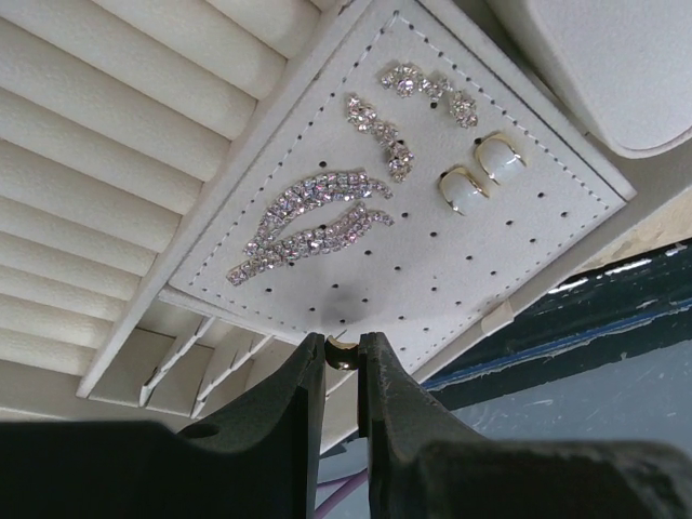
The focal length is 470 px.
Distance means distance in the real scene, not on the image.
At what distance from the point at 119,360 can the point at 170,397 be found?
0.94 inches

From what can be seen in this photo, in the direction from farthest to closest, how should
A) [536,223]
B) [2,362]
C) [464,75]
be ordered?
1. [2,362]
2. [536,223]
3. [464,75]

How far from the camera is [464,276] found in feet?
0.49

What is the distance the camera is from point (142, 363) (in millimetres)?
188

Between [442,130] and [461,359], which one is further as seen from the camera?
[461,359]

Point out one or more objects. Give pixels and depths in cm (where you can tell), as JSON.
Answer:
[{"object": "white rounded cushion", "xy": [634, 65], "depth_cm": 9.8}, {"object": "cream padded ring rolls", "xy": [50, 141]}]

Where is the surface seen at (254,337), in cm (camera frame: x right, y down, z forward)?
(-3.2, 2.8, 16.8)

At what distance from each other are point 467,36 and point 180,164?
75mm

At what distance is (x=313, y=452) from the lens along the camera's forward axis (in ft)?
0.32

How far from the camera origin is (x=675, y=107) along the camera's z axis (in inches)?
4.16

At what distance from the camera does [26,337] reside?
0.512 feet

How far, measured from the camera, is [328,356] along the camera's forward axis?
0.449ft

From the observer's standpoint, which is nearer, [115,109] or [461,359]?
[115,109]

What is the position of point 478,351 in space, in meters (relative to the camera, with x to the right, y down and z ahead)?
(0.093, 0.065, 0.319)

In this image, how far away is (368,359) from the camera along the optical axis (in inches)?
4.59

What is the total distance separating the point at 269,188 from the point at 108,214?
44 mm

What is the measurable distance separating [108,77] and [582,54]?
0.335 ft

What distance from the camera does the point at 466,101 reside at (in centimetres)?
10.6
